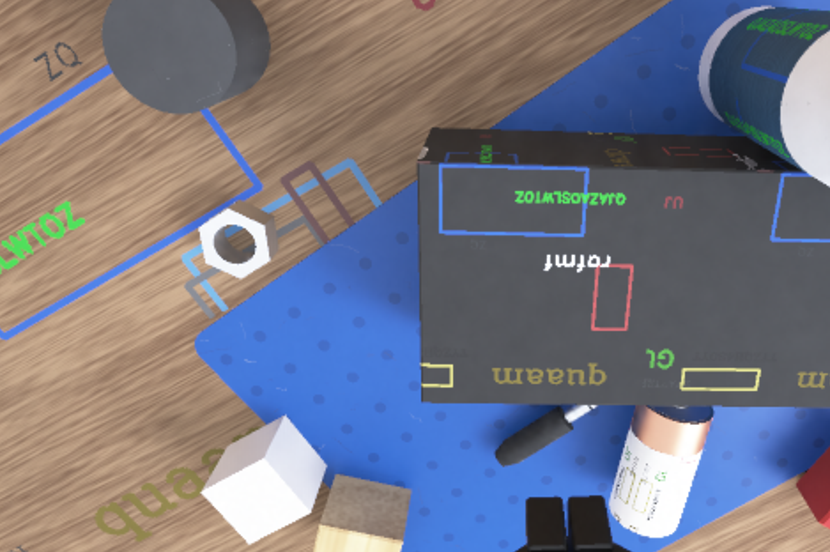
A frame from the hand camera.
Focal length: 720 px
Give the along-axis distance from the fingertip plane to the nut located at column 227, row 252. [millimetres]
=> ~156 millimetres
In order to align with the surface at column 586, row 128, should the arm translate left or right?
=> right
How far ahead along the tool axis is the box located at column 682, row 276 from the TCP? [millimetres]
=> ~104 millimetres
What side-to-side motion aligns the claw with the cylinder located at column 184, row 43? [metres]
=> left 0.117 metres
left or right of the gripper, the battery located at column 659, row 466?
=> right
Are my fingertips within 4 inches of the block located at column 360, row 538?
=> nope
